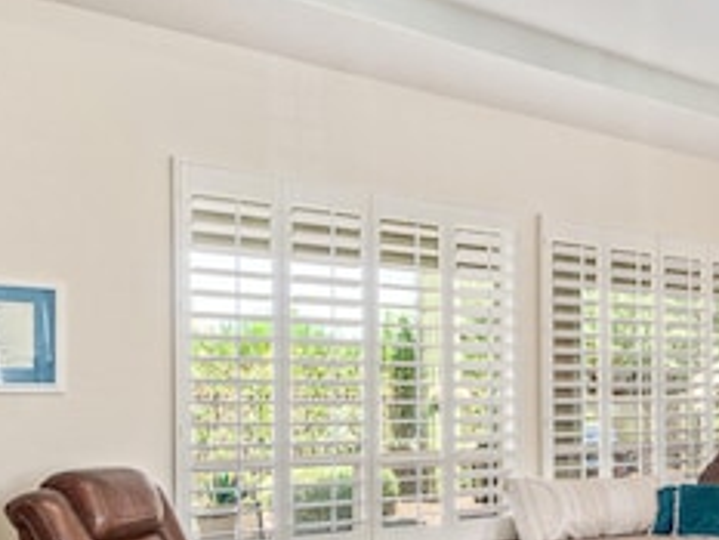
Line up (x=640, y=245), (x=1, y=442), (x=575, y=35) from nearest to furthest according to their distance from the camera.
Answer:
(x=1, y=442) < (x=575, y=35) < (x=640, y=245)

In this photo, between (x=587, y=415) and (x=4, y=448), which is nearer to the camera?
(x=4, y=448)

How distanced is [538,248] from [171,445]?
2.22 meters

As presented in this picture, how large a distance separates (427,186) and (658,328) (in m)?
1.74

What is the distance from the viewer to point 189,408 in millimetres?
4356

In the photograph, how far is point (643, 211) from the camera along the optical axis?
5.81m

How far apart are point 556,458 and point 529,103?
192cm

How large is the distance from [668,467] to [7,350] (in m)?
3.59

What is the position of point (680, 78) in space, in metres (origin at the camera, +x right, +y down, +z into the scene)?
(1.75, -1.05, 5.24)

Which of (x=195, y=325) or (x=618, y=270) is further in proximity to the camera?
(x=618, y=270)

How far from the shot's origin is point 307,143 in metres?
4.82

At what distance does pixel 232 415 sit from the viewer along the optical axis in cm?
443

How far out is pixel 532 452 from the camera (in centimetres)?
516

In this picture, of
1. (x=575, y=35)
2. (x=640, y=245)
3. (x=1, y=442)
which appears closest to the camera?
(x=1, y=442)

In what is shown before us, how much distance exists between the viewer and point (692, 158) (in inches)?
238

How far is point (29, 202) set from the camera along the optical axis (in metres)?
4.22

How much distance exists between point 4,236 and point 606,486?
3.05 meters

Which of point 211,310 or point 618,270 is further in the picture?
point 618,270

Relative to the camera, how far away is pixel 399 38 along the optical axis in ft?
14.7

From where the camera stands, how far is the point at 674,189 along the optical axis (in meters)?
5.96

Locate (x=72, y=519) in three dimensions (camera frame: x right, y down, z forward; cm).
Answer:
(-94, 85, 350)

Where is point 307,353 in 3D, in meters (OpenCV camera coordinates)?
(-0.21, 0.39, 4.61)

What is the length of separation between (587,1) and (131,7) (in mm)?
1895
